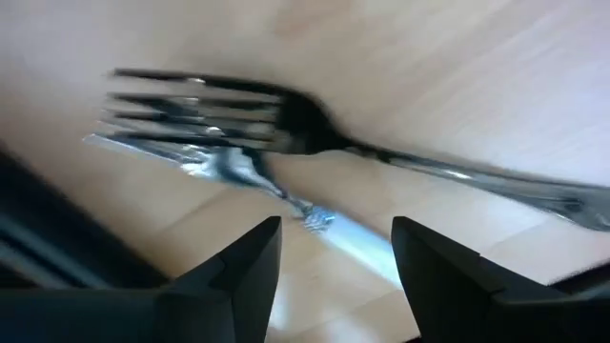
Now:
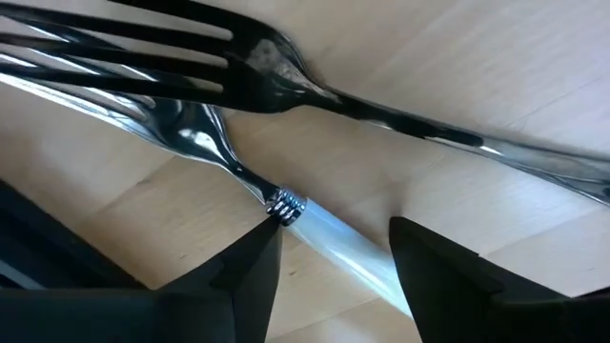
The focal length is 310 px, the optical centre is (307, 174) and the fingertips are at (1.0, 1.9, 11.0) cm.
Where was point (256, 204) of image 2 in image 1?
[295, 220]
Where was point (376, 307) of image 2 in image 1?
[386, 302]
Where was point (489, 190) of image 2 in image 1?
[468, 207]
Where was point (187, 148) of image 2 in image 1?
[238, 182]
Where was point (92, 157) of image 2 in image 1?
[160, 191]
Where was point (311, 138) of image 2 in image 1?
[337, 173]
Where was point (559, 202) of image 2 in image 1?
[520, 215]
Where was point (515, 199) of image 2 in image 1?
[487, 214]
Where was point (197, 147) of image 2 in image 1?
[247, 181]
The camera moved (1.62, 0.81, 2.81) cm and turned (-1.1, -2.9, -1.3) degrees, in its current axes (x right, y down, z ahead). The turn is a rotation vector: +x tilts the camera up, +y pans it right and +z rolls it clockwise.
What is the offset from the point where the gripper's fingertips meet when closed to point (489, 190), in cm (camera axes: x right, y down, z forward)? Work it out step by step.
Same point in image 1: (468, 207)
Lens distortion: small
With the camera's turn undone = (468, 207) rotated by (1.1, 2.9, 1.3) degrees = (487, 206)
Shift in y = 206 - 190 = 16 px
Pixels from centre = 206 - 174 = 32 px
Depth = (focal length * move down - pixels from centre * move ahead) / shift = (310 * 0.81 - 32 * 2.81) / 16 = (251.1 - 89.92) / 16 = 161.18 / 16 = 10.1 cm
Right of the camera = (x - centre x) * depth / focal length = (489 - 307) * 10.1 / 310 = 5.9 cm
Down from the camera = (y - centre y) * depth / focal length = (190 - 174) * 10.1 / 310 = 0.5 cm
Offset = (right, down, depth) - fingertips = (5.9, 0.5, 10.1) - (1.0, 1.9, 11.0) = (4.9, -1.4, -0.9) cm
If I closed now, would that point be between the fingertips? maybe
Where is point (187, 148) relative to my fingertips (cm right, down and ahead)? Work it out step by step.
Same point in image 1: (238, 182)
Lens distortion: small
With the camera's turn undone = (238, 182) rotated by (1.1, 2.9, 1.3) degrees = (254, 175)
Shift in x = 254 - 187 = 67 px
Pixels from centre = 254 - 307 = -53 px
Depth = (focal length * move right - pixels from centre * move ahead) / shift = (310 * 1.62 - (-53) * 2.81) / 67 = (502.2 - (-148.93)) / 67 = 651.13 / 67 = 9.7 cm
Right of the camera = (x - centre x) * depth / focal length = (187 - 307) * 9.7 / 310 = -3.8 cm
Down from the camera = (y - centre y) * depth / focal length = (148 - 174) * 9.7 / 310 = -0.8 cm
Offset = (right, down, depth) - fingertips = (-3.8, -0.8, 9.7) - (1.0, 1.9, 11.0) = (-4.8, -2.7, -1.3) cm
If I closed now, would that point be between the fingertips? no
